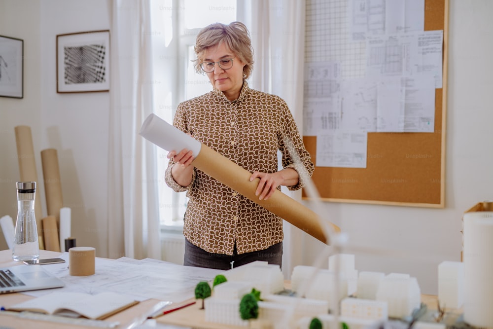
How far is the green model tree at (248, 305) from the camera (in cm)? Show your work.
Edge pixels: (249, 293), (249, 320)
True span: about 6.7 cm
Span in the image = 320 - 293 = 27 px
Focal length: about 480 px
Distance from the camera = focal length * true span / span in the image = 480 * 6.7 / 27 = 119.1 cm
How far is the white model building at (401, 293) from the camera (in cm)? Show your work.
Edge pixels: (398, 273), (398, 318)
True span: about 11.4 cm
Span in the image = 318 - 273 = 45 px
Distance from the camera = focal length * true span / span in the image = 480 * 11.4 / 45 = 121.6 cm
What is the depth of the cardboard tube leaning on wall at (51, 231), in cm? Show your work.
Edge pixels: (48, 215), (52, 251)
True span: about 26.0 cm
Span in the image = sqrt((52 - 48)^2 + (251 - 215)^2) = 36 px
Distance from the camera = focal length * true span / span in the image = 480 * 26.0 / 36 = 346.7 cm
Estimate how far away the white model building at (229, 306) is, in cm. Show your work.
Edge pixels: (205, 320), (247, 320)
True span: about 10.9 cm
Span in the image = 247 - 205 = 42 px
Distance from the camera = focal length * true span / span in the image = 480 * 10.9 / 42 = 124.6 cm
